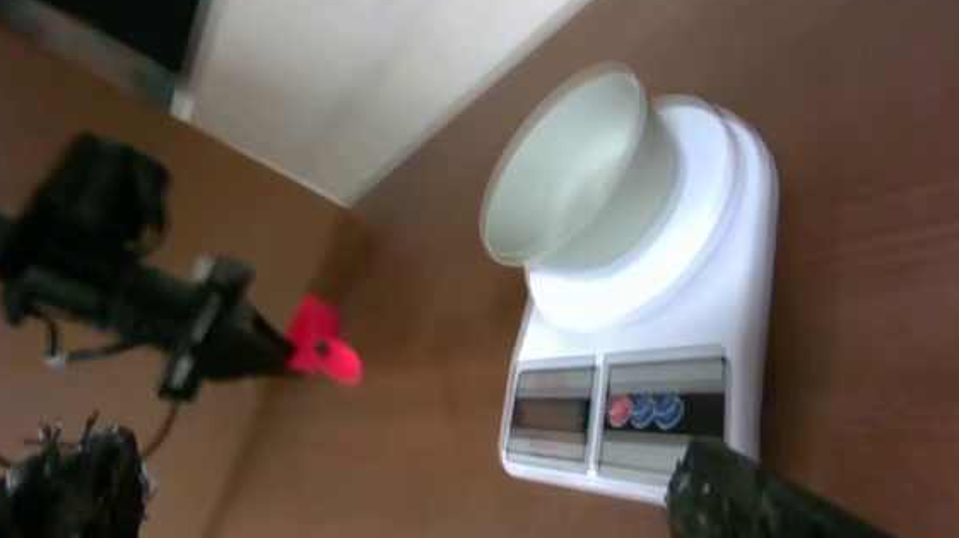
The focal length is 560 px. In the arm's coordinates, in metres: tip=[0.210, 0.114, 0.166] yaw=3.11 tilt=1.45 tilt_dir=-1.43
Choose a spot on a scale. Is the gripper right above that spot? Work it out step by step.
Scale: at (635, 378)
Where the gripper would land: below the picture
Error right in the picture ~ -0.040 m
Error up in the picture ~ 0.127 m
Picture right, in the arm's axes = (cos(yaw), sin(yaw)) = (cos(3.11), sin(3.11)) = (-1.000, 0.032)
Picture up, in the arm's axes = (-sin(yaw), cos(yaw)) = (-0.032, -1.000)
Move = error right * picture right + error up * picture up = -0.040 * (-1.000, 0.032) + 0.127 * (-0.032, -1.000) = (0.036, -0.128) m
Goal = tip + move = (0.210, 0.114) + (0.036, -0.128) = (0.246, -0.014) m
Length of the move = sqrt(0.036**2 + (-0.128)**2) = 0.133 m
Lined up (within 0.02 m)? 0.133 >= 0.02, so no
